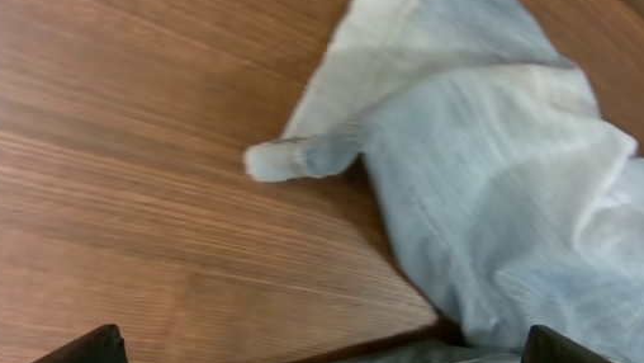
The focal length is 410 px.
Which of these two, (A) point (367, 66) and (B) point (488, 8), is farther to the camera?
(B) point (488, 8)

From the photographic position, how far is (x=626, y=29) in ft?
1.073

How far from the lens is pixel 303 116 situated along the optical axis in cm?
23.0

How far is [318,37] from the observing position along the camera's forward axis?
231mm

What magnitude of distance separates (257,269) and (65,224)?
0.311 ft

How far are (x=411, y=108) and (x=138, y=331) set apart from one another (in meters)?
0.184

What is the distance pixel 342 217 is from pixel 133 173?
11.4 centimetres

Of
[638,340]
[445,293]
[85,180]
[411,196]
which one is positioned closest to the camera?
[85,180]

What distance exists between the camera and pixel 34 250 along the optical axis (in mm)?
185

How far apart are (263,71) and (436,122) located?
0.100 metres

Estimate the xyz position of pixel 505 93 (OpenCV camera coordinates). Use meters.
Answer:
(0.107, -0.051, 0.240)

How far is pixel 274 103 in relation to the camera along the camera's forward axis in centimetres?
22.4

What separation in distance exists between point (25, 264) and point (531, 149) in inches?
10.84

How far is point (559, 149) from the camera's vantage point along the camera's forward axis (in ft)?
0.830

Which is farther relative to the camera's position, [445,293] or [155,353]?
[445,293]

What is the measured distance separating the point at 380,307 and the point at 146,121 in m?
0.172

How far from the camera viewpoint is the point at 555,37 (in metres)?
0.298

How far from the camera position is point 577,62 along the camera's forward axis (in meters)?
0.309

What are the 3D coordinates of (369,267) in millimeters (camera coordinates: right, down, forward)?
(29, 53, 251)

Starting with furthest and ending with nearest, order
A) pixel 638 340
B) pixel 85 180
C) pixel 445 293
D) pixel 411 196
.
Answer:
pixel 638 340 → pixel 445 293 → pixel 411 196 → pixel 85 180

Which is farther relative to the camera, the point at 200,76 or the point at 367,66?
the point at 367,66

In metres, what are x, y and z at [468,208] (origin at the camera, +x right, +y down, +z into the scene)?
(0.089, 0.017, 0.249)

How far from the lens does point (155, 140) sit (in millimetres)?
202
